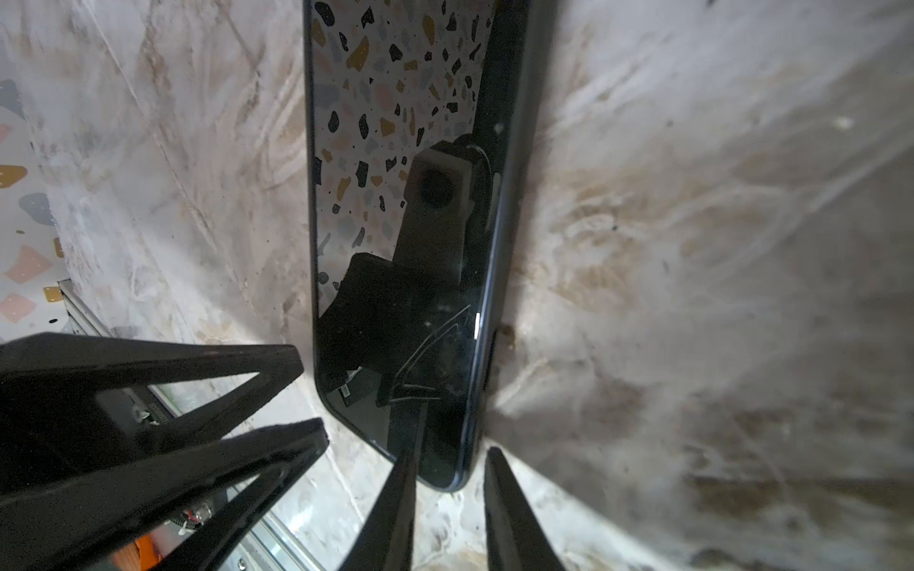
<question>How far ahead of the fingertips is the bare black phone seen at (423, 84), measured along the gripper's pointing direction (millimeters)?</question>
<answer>35</answer>
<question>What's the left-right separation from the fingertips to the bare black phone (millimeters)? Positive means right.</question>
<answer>-6</answer>
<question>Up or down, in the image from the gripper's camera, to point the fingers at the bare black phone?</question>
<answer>up</answer>
